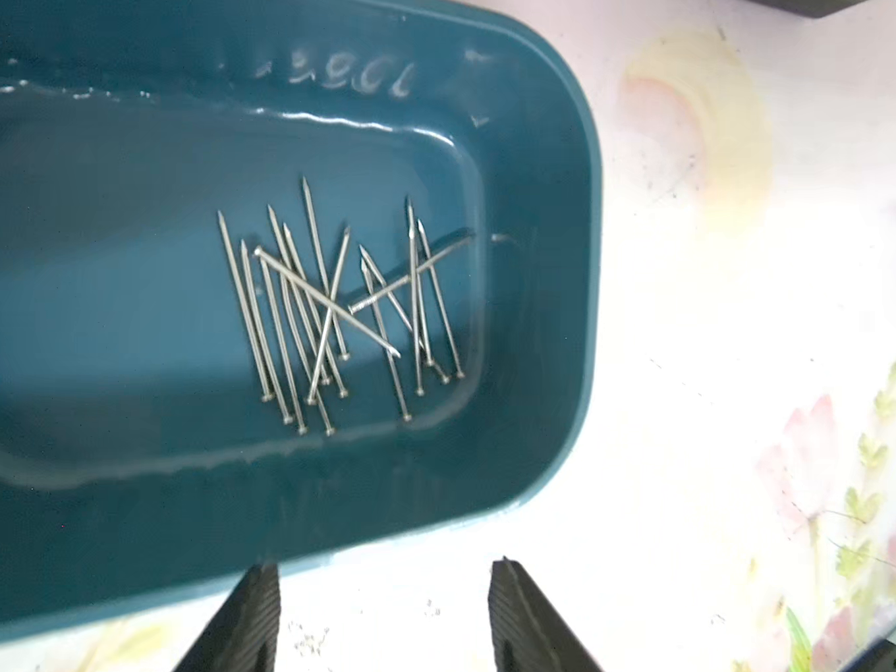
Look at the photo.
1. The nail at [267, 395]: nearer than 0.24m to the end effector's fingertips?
Yes.
